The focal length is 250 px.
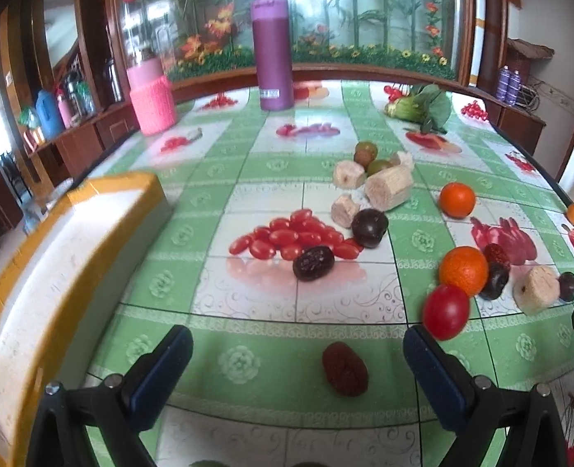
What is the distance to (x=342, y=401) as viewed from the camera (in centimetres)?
10.4

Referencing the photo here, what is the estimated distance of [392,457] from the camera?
0.077 meters

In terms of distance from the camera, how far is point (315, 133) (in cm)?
32.6

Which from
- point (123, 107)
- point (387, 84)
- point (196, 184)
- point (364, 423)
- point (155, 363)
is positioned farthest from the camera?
point (123, 107)

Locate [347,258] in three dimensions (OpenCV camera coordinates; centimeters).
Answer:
(4.1, 1.7, 17.0)

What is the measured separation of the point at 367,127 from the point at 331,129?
2.23 inches

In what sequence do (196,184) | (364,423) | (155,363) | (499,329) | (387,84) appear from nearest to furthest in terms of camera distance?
1. (155,363)
2. (364,423)
3. (499,329)
4. (196,184)
5. (387,84)

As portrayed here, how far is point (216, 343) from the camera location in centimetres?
13.2

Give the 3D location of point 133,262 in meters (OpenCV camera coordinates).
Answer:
(-0.118, 0.020, 0.169)

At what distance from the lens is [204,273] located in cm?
16.9

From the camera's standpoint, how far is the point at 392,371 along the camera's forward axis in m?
0.112

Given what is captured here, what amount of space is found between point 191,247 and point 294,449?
0.511 feet

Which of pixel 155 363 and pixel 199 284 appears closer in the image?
pixel 155 363

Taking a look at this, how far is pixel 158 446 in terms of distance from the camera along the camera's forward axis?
8.5cm

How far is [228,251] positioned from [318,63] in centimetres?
117.9

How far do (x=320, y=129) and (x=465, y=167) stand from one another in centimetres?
20.5

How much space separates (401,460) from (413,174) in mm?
255

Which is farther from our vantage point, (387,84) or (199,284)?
(387,84)

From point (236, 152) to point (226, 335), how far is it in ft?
0.753

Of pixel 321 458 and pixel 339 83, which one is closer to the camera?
pixel 321 458

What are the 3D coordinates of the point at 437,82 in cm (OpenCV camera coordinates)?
(73.7, -77.7, 93.7)

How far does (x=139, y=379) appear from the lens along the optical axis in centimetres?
6.3

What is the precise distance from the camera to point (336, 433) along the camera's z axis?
0.092 meters
